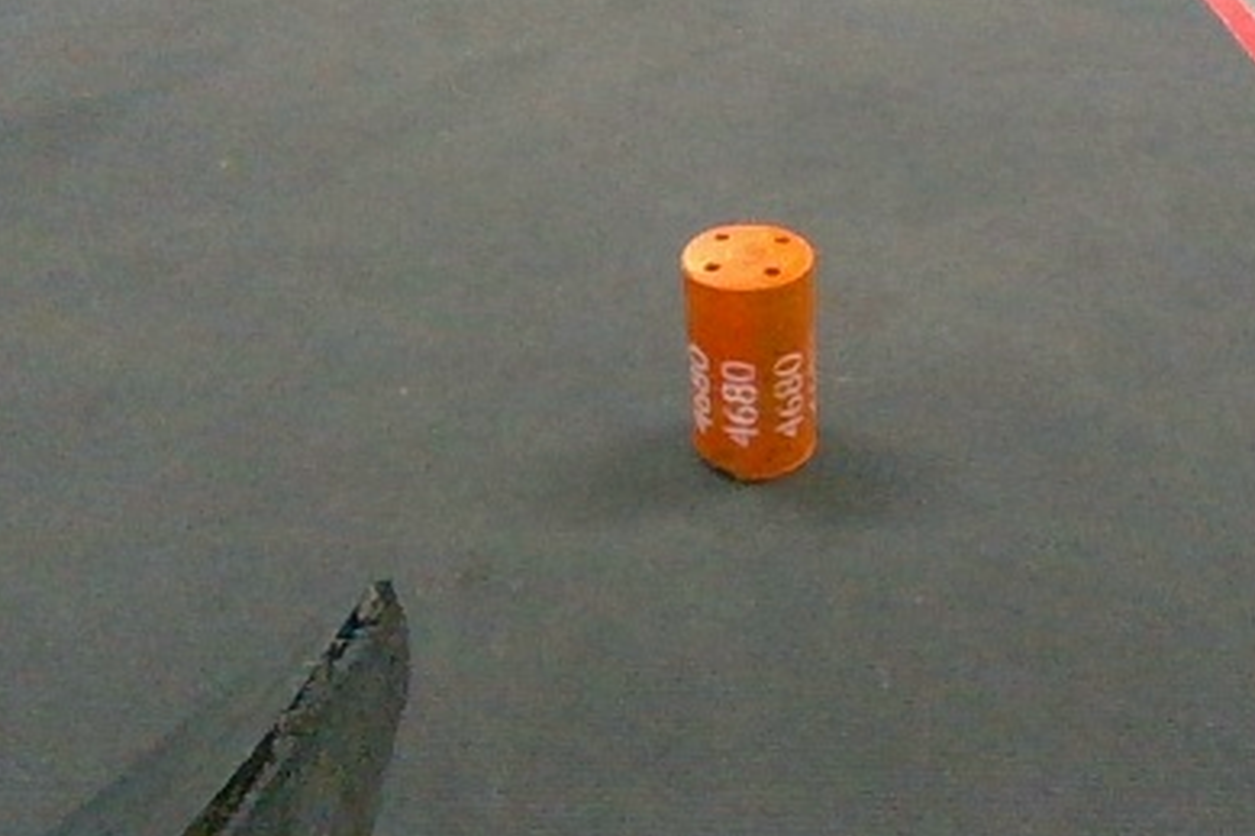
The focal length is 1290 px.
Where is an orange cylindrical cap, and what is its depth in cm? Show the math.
Location: (746, 275)
Endpoints: (748, 224), (748, 479)
Span in the image = 479 - 224 = 255 px
Actual span ≈ 8.8 cm
Distance from the camera = focal length · actual span / span in the image = 1290 · 8.8 / 255 = 44.5 cm
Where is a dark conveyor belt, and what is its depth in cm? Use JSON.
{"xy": [237, 195], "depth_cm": 66.3}
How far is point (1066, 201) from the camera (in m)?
0.664
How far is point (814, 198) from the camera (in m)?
0.662
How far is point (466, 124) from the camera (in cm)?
75.0
